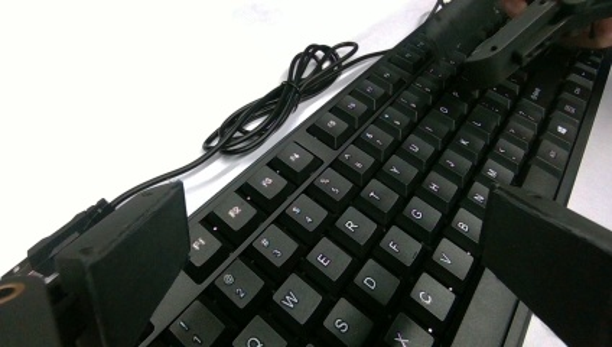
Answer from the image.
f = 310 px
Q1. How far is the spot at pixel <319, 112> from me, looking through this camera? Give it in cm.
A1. 17 cm.

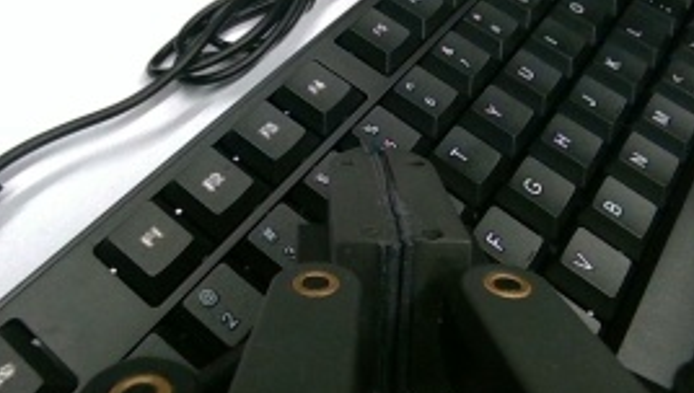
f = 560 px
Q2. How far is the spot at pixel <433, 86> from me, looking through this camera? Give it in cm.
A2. 15 cm.

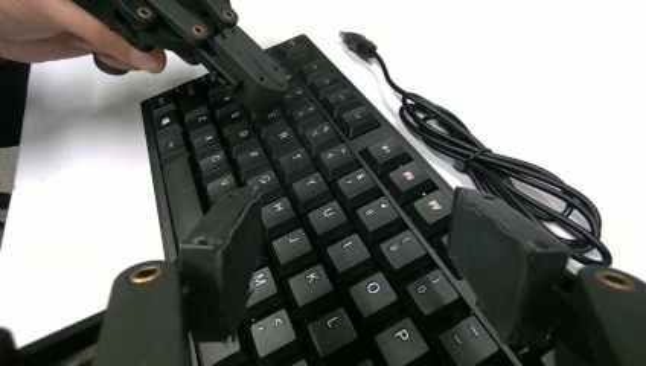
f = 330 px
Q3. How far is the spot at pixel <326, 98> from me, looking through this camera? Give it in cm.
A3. 19 cm.

